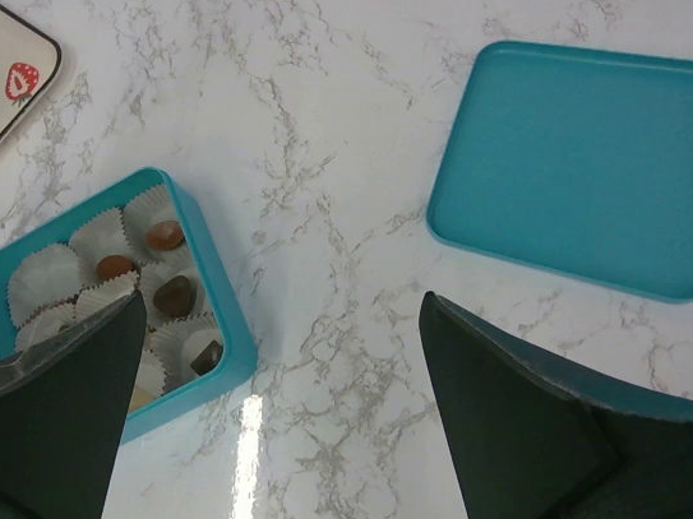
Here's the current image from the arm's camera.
1. What left-right shift would put the TCP in line with the teal box at (235, 367)? A rough figure will do.
left 3 cm
2. Need the left-right offset of the chocolate at (174, 300) wrt the fingertips. A rough figure will do.
left 9 cm
3. how far till the fingertips are even with the chocolate at (174, 300)
A rough figure will do.
14 cm
4. if the hand moves 5 cm straight ahead, does it still fall short of the teal box at (235, 367)
yes
